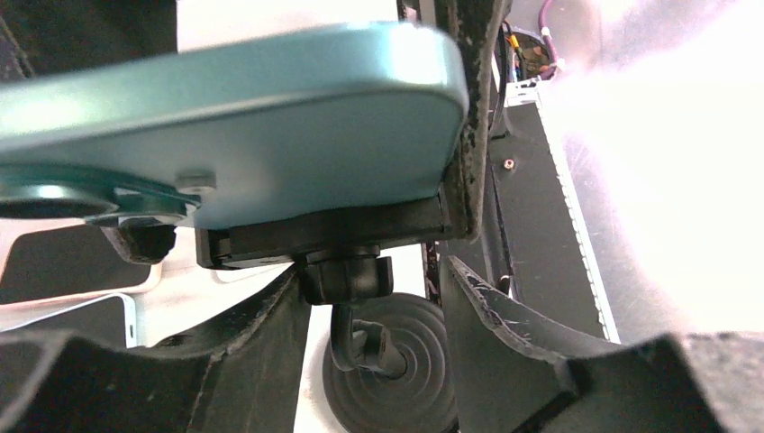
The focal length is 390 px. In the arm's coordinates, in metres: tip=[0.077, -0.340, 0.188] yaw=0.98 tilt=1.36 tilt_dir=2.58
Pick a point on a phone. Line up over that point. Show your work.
Phone: pixel (102, 317)
Spot straight below the gripper: (378, 263)
Error right in the picture: about -0.256 m
Error up in the picture: about 0.021 m, after correcting for the viewing angle (in raw pixels, the point is below the landing spot)
Picture right, in the arm's axes = (cos(yaw), sin(yaw)) = (cos(0.98), sin(0.98)) = (0.557, 0.830)
Picture up, in the arm's axes = (-sin(yaw), cos(yaw)) = (-0.830, 0.557)
Move = error right * picture right + error up * picture up = -0.256 * (0.557, 0.830) + 0.021 * (-0.830, 0.557) = (-0.160, -0.201) m
New position = tip + move = (0.077, -0.340) + (-0.160, -0.201) = (-0.083, -0.541) m
Distance to move = sqrt((-0.160)^2 + (-0.201)^2) = 0.257 m
Lined up already (within 0.02 m)? 0.257 >= 0.02, so no
